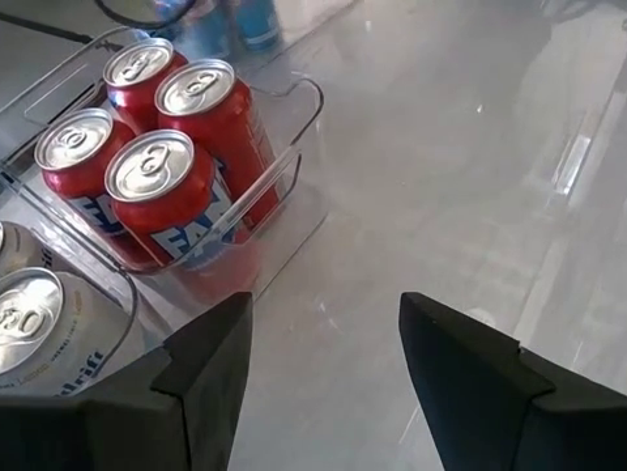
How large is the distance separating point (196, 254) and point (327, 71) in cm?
29.4

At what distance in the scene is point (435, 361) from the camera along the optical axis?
0.284 ft

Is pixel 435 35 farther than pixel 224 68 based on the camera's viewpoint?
Yes

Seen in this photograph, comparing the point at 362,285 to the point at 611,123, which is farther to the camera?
the point at 611,123

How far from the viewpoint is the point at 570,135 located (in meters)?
0.352

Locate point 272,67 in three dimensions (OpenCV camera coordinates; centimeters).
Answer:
(-4.8, -19.1, 48.2)

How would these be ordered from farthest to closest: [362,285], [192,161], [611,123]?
[611,123], [362,285], [192,161]

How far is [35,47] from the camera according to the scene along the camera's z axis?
2667 millimetres

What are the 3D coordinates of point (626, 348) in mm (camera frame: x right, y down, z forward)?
(186, 67, 257)

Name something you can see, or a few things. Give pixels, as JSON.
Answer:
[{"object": "clear bin", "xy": [298, 156]}]

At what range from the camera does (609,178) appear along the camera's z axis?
1.058ft

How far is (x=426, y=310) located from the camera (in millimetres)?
94

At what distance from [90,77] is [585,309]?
56.0 centimetres

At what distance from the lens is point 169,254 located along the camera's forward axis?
0.794 feet

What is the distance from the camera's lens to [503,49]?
1.395ft

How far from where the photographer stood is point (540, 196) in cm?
32.5

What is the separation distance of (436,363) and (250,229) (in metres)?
0.219

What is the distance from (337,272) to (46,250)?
0.197 m
